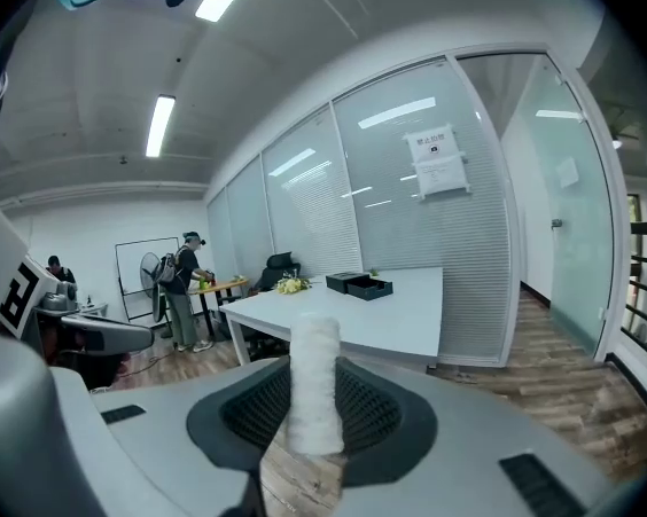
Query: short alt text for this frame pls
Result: Fisheye view of an office with white desks
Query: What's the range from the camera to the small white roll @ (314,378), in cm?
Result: ~9 cm
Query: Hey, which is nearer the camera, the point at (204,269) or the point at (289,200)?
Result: The point at (289,200)
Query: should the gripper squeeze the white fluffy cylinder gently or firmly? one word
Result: Gently
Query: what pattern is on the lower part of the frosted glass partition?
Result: fine horizontal stripes
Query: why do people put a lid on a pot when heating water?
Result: It traps heat so the water boils faster.
